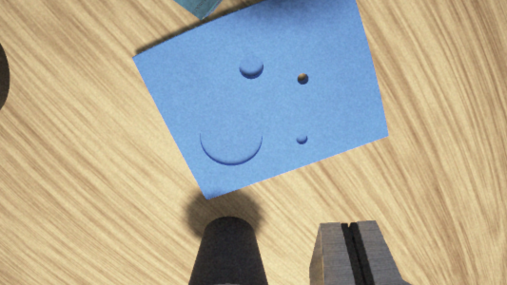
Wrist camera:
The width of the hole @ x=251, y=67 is 1.7 centimeters.
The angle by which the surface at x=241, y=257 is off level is 83°.
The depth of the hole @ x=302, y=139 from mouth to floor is 0.5 centimeters.
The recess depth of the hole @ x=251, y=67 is 0.8 centimeters.
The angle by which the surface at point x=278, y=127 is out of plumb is 90°.
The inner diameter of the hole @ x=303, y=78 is 0.9 centimeters.
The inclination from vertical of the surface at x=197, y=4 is 58°.
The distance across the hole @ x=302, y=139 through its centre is 0.9 centimeters.
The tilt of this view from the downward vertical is 25°.
